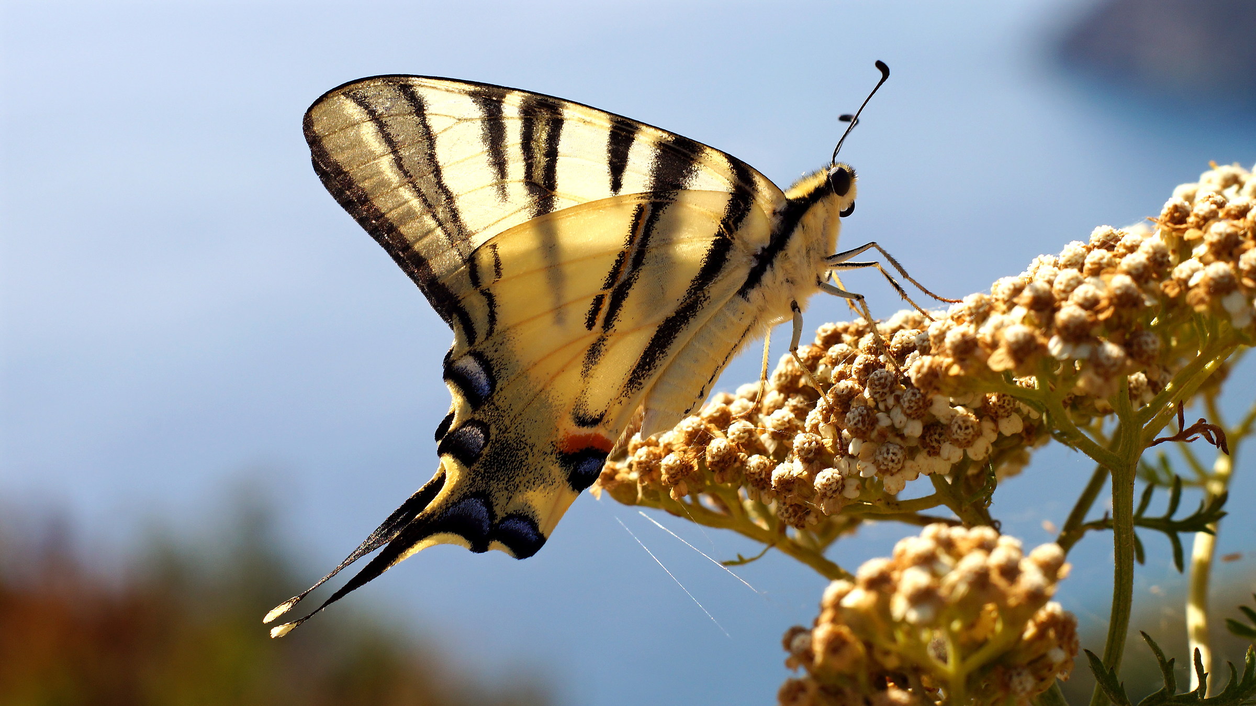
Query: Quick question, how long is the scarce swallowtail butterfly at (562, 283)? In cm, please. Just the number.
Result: 6.7
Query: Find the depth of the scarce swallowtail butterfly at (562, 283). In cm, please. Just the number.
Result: 8.7
